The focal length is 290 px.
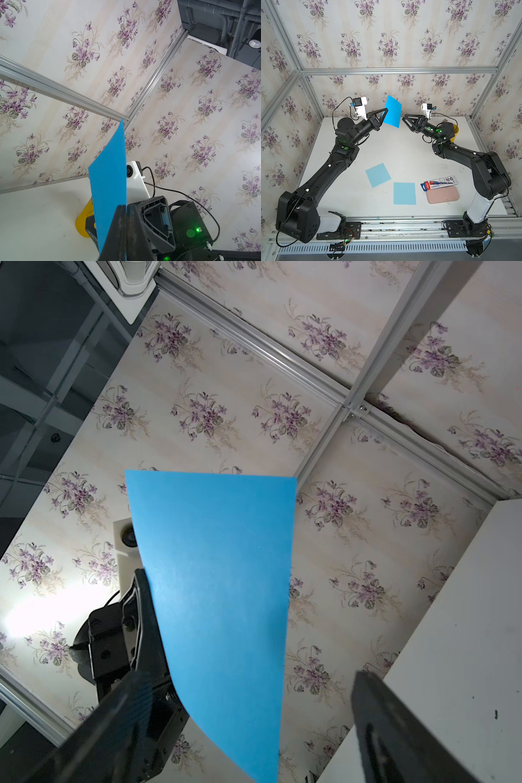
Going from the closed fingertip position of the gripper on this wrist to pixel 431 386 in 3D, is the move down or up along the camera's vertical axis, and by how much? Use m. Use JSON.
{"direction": "up", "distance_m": 0.284}

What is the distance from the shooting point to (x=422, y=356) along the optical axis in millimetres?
511

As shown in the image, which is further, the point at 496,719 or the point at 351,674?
the point at 351,674

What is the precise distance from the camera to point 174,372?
0.739 metres

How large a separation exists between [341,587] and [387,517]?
0.192 metres

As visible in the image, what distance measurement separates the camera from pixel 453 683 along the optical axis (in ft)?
1.615

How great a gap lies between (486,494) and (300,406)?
1.494ft

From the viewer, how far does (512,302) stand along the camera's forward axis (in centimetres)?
36.3

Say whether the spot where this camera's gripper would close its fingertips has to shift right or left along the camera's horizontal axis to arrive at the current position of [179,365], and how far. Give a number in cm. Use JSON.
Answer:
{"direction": "left", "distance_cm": 20.4}

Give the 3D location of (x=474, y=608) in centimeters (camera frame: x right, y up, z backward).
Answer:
(38.1, -14.5, -54.8)

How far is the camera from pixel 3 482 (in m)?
2.228

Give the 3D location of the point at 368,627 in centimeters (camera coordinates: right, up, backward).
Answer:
(25.5, -23.6, -71.9)

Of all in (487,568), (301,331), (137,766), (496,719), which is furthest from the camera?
(301,331)

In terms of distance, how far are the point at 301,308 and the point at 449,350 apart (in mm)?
270

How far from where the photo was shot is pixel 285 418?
0.729 metres

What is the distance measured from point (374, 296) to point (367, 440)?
0.307m

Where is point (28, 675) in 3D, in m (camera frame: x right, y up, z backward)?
(-0.614, -0.379, -0.738)

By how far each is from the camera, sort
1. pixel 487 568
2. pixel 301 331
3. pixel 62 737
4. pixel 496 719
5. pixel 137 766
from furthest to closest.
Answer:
pixel 62 737
pixel 301 331
pixel 487 568
pixel 496 719
pixel 137 766

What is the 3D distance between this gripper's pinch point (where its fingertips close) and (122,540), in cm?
20.9

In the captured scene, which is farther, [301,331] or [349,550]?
[349,550]

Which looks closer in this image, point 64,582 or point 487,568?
point 487,568

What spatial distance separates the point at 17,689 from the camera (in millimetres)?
725

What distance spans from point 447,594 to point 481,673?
0.646ft

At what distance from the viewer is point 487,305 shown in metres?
0.383

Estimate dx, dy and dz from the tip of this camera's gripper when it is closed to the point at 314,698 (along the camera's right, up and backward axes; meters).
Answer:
(0.134, -0.350, -0.626)

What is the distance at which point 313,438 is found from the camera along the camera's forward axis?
725 mm

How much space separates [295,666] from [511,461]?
60.7 cm
